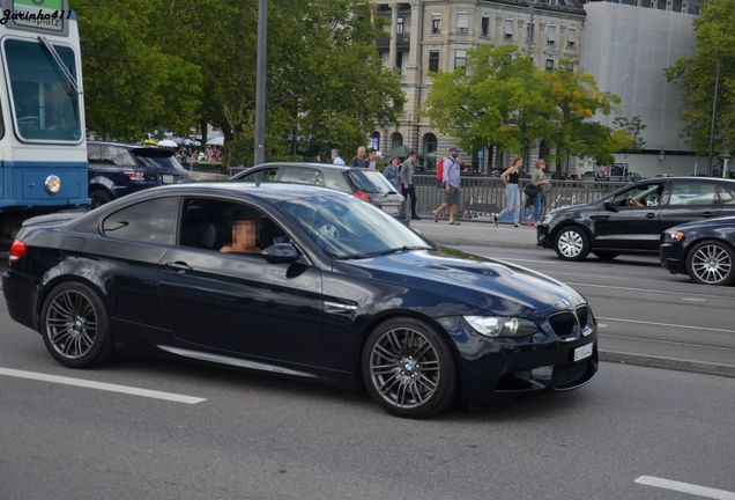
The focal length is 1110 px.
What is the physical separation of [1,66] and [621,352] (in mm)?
9073

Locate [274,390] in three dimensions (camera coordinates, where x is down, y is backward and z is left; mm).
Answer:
(988, -7797, 655)

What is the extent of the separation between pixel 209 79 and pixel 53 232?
50.5 m

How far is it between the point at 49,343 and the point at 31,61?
7.34 metres

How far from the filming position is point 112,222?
8406 mm

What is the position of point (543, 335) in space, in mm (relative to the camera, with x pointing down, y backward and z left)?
(527, -6875, -1094)

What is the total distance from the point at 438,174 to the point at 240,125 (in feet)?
101

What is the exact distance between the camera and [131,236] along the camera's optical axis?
8.26 metres

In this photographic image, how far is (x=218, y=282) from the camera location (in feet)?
25.1

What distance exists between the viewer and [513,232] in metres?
26.1

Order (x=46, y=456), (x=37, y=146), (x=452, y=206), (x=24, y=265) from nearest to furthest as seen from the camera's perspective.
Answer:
(x=46, y=456) < (x=24, y=265) < (x=37, y=146) < (x=452, y=206)

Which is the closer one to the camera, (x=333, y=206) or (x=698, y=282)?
(x=333, y=206)

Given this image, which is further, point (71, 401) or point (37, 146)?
point (37, 146)

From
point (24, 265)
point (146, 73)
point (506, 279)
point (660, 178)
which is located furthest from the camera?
point (146, 73)

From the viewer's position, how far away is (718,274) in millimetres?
15805

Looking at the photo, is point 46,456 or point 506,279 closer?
point 46,456

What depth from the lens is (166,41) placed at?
49.2 metres

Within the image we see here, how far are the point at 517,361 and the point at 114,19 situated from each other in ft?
96.7

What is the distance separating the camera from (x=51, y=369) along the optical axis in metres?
8.37

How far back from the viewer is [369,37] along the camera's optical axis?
7088 centimetres

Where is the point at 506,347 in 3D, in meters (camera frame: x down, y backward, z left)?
(0.60, -6.76, -0.85)

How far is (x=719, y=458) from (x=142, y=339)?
4.08 metres

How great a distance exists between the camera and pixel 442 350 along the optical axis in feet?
22.4
